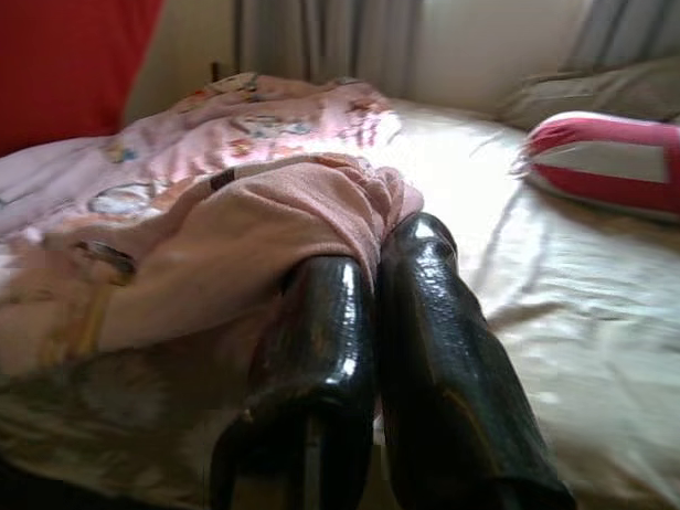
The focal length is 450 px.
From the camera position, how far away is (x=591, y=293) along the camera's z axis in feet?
2.468

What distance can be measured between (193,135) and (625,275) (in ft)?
3.178

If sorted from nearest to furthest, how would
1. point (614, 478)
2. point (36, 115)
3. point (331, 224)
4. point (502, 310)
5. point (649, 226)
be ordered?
point (331, 224)
point (614, 478)
point (502, 310)
point (36, 115)
point (649, 226)

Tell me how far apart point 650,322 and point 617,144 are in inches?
17.98

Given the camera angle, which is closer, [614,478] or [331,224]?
[331,224]

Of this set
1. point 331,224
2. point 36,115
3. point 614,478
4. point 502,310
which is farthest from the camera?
point 36,115

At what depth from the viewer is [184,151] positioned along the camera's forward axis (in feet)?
3.188

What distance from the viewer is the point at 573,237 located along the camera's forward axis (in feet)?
2.997

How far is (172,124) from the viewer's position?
108.0 centimetres

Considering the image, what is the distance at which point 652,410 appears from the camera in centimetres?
55.2

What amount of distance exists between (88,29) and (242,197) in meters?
0.945

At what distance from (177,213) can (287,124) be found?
3.839 feet

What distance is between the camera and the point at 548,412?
1.739 ft

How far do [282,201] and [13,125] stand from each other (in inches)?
36.99

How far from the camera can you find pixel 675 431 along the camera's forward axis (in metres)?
0.531

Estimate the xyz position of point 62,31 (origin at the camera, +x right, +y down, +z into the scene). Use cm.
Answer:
(-49.8, -40.1, 78.3)

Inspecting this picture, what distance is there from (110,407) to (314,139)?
32.03 inches

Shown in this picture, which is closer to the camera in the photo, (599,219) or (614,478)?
(614,478)

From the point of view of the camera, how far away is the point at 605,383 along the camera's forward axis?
57.9cm

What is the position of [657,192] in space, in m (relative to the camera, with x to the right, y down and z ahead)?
(0.694, -0.137, 0.955)

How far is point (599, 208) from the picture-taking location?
41.59 inches

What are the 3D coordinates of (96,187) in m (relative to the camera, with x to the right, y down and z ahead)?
(-0.451, -0.126, 0.812)

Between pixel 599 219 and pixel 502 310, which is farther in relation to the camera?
pixel 599 219
